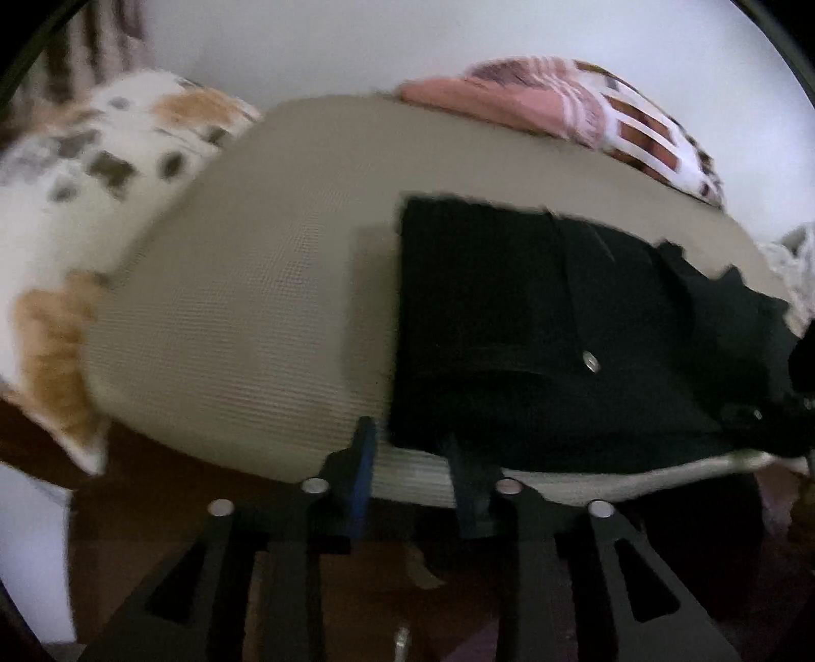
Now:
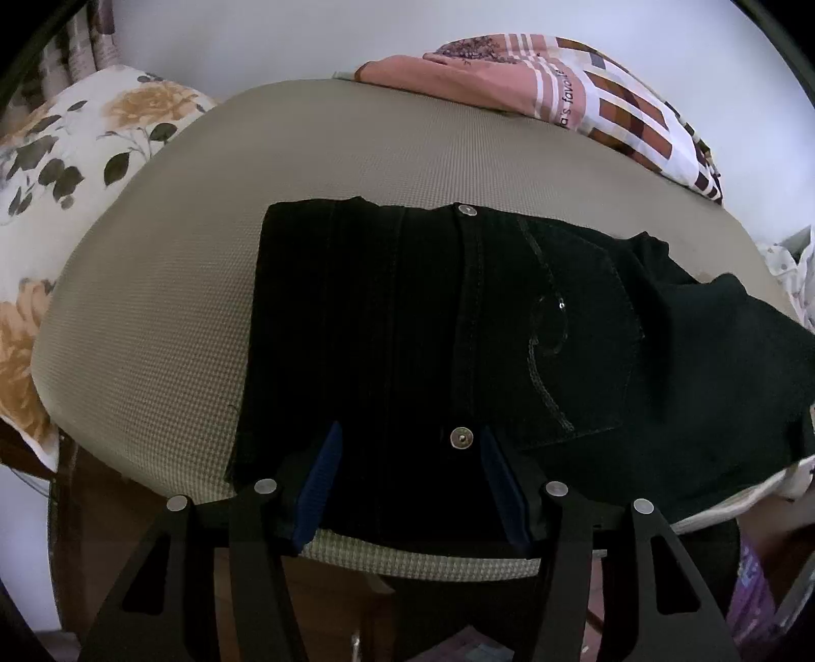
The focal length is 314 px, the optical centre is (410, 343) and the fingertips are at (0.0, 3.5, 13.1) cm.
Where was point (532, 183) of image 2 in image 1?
[564, 197]
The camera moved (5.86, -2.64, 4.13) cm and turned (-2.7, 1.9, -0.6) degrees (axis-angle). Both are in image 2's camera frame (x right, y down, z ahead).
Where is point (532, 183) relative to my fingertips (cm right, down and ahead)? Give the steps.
Same point in image 1: (564, 197)
Lens distortion: too large to triangulate
Depth ≈ 26.1 cm
Right of the camera ≈ 12.0 cm
Down from the camera ≈ -15.6 cm
From the fingertips = (right, down, depth) - fingertips = (12.0, -15.6, 26.1) - (0.0, 3.5, 13.1) = (12.0, -19.1, 13.0) cm
Would closing now pinch that exact spot? no
